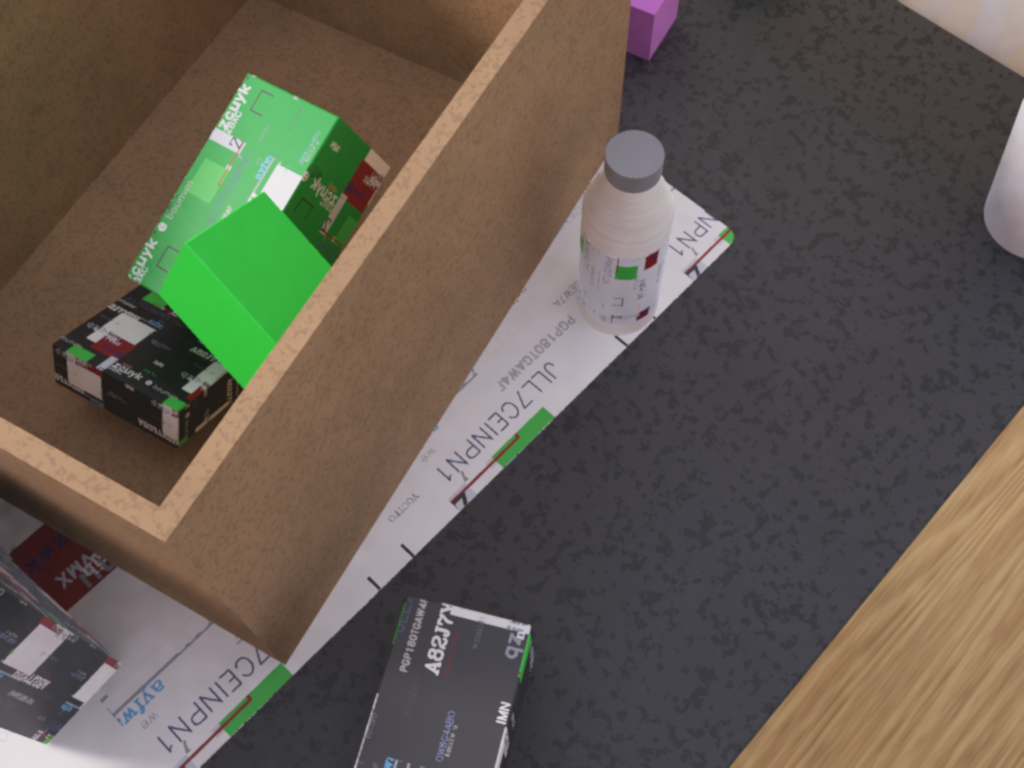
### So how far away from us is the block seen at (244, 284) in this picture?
about 0.534 m

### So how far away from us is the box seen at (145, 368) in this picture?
about 0.640 m

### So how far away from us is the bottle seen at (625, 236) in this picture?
about 0.606 m

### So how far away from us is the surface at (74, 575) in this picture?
about 0.646 m

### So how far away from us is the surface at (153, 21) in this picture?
about 0.741 m

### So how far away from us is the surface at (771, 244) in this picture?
about 0.730 m

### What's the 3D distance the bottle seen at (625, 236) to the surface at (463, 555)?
about 0.200 m

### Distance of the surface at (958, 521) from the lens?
about 1.582 m

